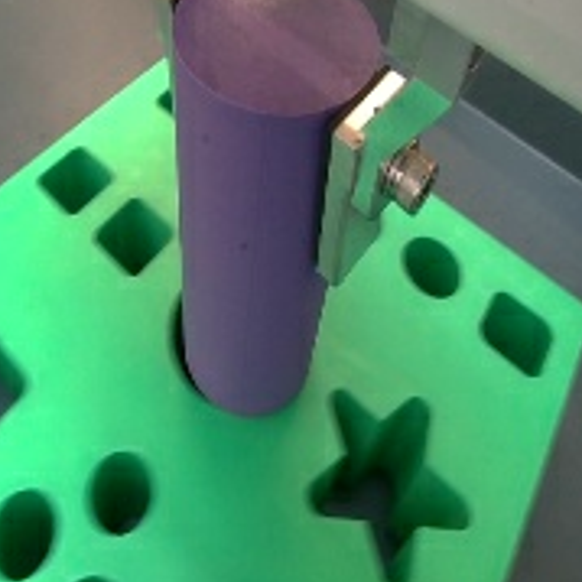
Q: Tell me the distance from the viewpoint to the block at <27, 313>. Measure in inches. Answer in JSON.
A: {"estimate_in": 7.4}
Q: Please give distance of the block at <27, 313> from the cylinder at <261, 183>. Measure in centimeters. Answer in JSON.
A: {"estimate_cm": 12.1}
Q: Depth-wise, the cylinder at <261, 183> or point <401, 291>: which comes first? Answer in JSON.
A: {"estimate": "cylinder at <261, 183>"}
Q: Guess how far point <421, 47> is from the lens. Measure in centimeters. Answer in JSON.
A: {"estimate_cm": 10.2}
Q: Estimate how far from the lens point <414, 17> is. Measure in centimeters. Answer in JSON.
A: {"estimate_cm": 10.1}
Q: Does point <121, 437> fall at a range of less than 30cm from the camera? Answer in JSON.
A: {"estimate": true}
